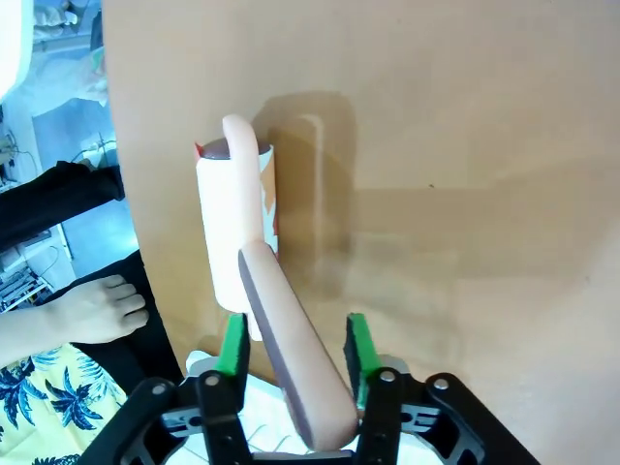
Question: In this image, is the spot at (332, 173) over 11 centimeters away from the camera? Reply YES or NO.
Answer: YES

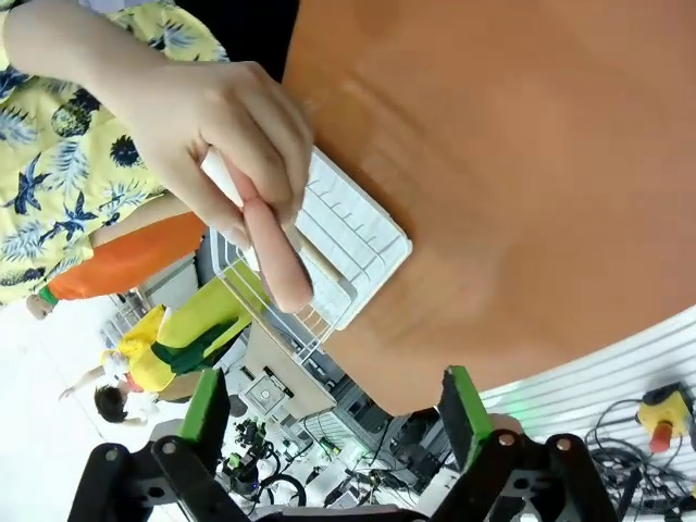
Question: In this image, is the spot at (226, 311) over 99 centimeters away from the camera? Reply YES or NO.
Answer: YES

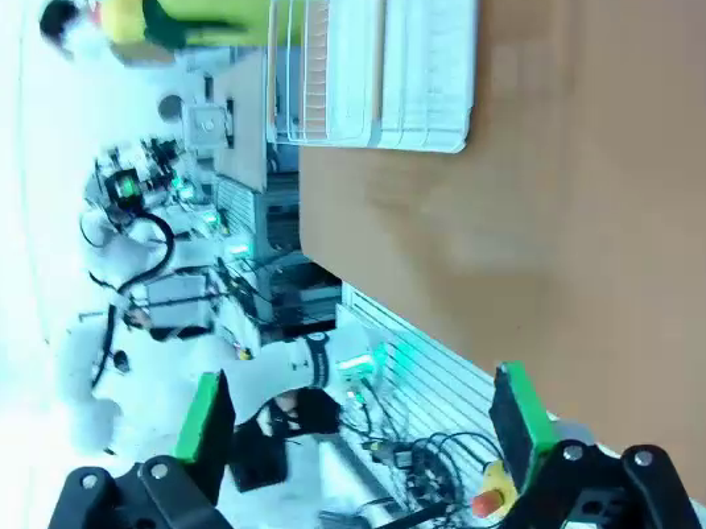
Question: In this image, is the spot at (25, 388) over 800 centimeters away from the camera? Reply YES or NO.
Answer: NO

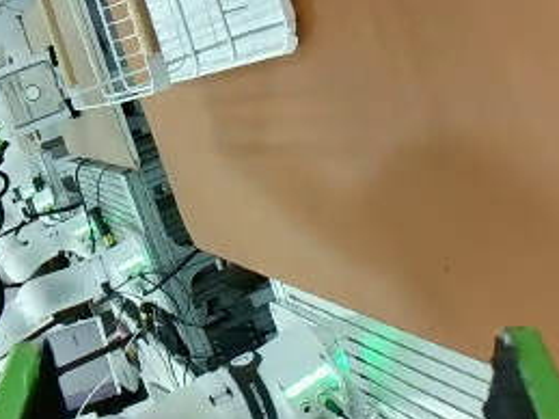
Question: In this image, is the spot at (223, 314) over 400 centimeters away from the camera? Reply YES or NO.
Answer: NO

